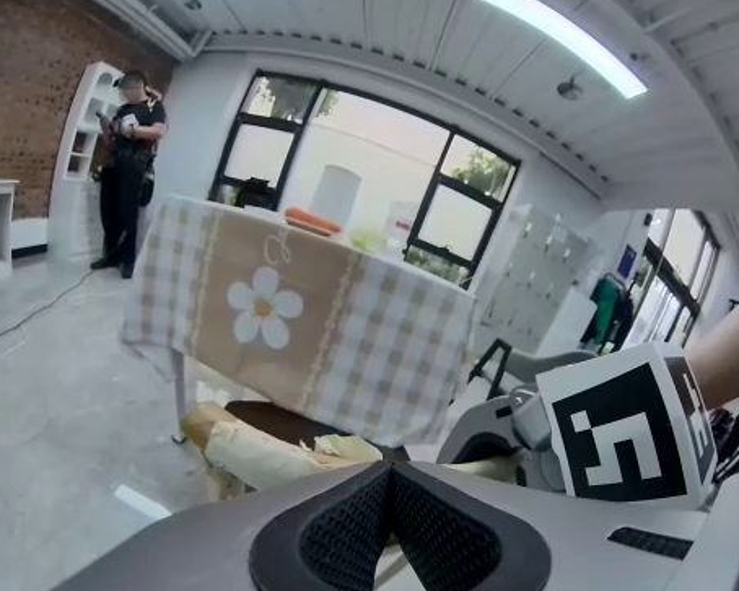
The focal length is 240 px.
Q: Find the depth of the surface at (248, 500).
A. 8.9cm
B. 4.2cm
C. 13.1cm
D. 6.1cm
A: D. 6.1cm
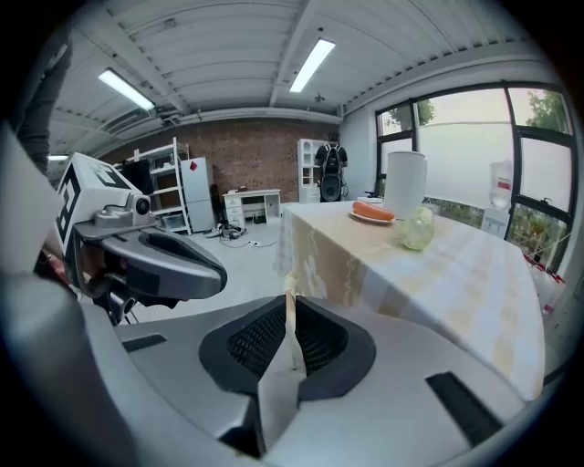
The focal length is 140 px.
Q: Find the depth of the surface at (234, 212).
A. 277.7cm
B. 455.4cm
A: A. 277.7cm
